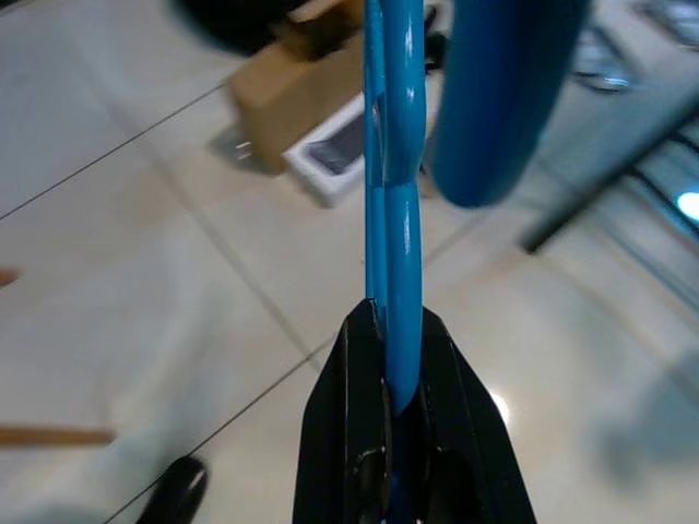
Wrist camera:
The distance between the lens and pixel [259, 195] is 33 in.
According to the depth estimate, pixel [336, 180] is 34 in from the camera.
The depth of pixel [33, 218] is 33 in.
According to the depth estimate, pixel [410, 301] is 3 in from the camera.
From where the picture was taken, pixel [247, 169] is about 34 in away.
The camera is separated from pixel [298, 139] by 34 in.
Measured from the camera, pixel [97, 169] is 34 in away.
